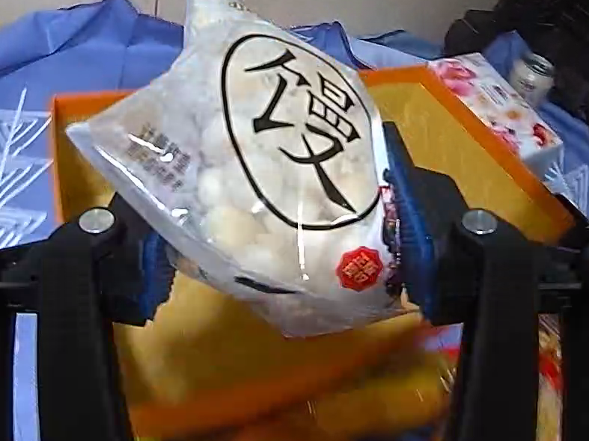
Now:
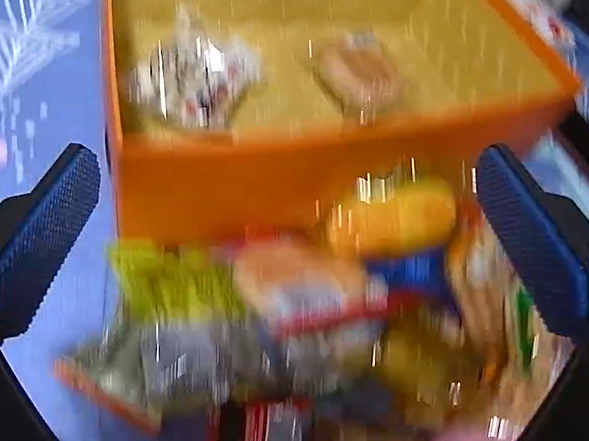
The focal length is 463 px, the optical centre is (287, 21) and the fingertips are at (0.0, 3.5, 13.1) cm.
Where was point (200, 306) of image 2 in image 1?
out of view
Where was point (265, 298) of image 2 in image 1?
out of view
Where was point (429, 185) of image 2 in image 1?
[411, 375]
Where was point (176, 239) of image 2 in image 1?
[172, 434]
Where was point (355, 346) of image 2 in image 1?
out of view
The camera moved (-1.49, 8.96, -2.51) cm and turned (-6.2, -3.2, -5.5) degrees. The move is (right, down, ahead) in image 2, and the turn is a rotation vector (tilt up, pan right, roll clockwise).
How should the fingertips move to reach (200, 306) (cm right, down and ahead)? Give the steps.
In image 1: out of view, so can't triangulate
Depth by eye ≈ 20.1 cm
Right of the camera ≈ -4.5 cm
Down from the camera ≈ 14.6 cm
From the fingertips = (right, down, depth) - fingertips = (-4.5, 14.6, 20.1) - (0.0, 3.5, 13.1) = (-4.5, 11.1, 7.0) cm
Between the fingers? no
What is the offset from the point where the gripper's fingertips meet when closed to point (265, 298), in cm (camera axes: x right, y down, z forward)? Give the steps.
In image 1: out of view, so can't triangulate
Depth by eye ≈ 19.9 cm
Right of the camera ≈ -1.1 cm
Down from the camera ≈ 13.7 cm
From the fingertips = (right, down, depth) - fingertips = (-1.1, 13.7, 19.9) - (0.0, 3.5, 13.1) = (-1.1, 10.2, 6.8) cm
Between the fingers? no
